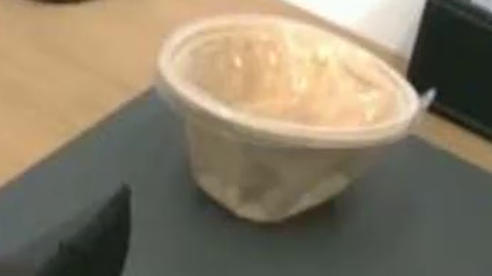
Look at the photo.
I'm about to grab the beige bowl. How wide is it in meters? Just the number. -> 0.131
Give me the range from the camera to the beige bowl. Report lengths in meters. Just the number. -> 0.515
